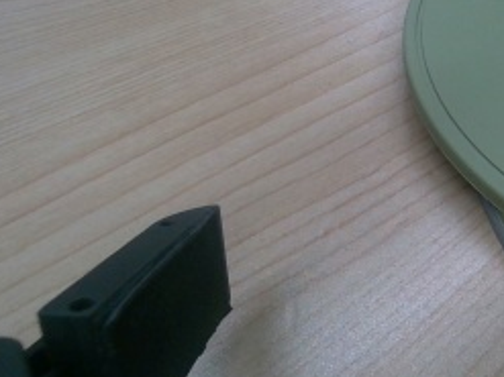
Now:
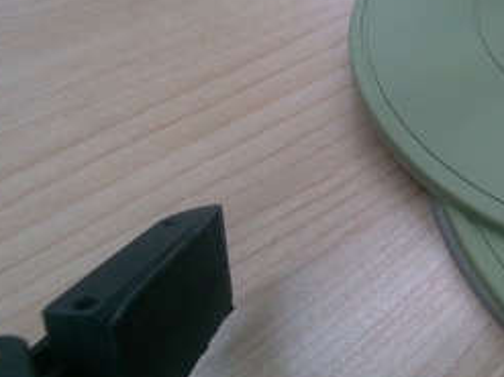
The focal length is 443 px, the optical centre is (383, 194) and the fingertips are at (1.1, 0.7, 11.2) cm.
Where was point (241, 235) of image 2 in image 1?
[293, 227]
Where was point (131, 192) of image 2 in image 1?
[181, 184]
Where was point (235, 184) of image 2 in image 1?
[284, 177]
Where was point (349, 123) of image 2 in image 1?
[396, 116]
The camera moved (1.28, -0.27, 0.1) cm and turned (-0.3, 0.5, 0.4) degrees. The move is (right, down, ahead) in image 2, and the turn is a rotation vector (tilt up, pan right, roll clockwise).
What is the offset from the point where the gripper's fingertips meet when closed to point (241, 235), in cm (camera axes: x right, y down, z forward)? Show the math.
In image 1: (293, 227)
Lens distortion: small
With the camera's turn undone = (293, 227) rotated by (0.3, -0.5, -0.4) degrees = (289, 225)
Disparity in x = 289 - 241 = 48 px
Pixels from centre = 289 - 383 = -94 px
Depth = (focal length · move right - pixels from centre · move ahead) / disparity = (443 · 1.28 - (-94) · 0.1) / 48 = (567.04 - (-9.4)) / 48 = 576.44 / 48 = 12.0 cm
Right of the camera = (x - centre x) · depth / focal length = (241 - 383) · 12.0 / 443 = -3.8 cm
Down from the camera = (y - centre y) · depth / focal length = (235 - 194) · 12.0 / 443 = 1.1 cm
From the fingertips = (right, down, depth) - fingertips = (-3.8, 1.1, 12.0) - (1.1, 0.7, 11.2) = (-4.9, 0.4, 0.8) cm
Between the fingers? maybe
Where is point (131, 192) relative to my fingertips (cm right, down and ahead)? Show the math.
In image 1: (181, 184)
Lens distortion: small
With the camera's turn undone = (181, 184) rotated by (0.3, -0.5, -0.4) degrees = (176, 183)
Disparity in x = 176 - 131 = 45 px
Pixels from centre = 176 - 383 = -207 px
Depth = (focal length · move right - pixels from centre · move ahead) / disparity = (443 · 1.28 - (-207) · 0.1) / 45 = (567.04 - (-20.7)) / 45 = 587.74 / 45 = 13.1 cm
Right of the camera = (x - centre x) · depth / focal length = (131 - 383) · 13.1 / 443 = -7.5 cm
Down from the camera = (y - centre y) · depth / focal length = (192 - 194) · 13.1 / 443 = -0.1 cm
From the fingertips = (right, down, depth) - fingertips = (-7.5, -0.1, 13.1) - (1.1, 0.7, 11.2) = (-8.6, -0.8, 1.9) cm
Between the fingers? no
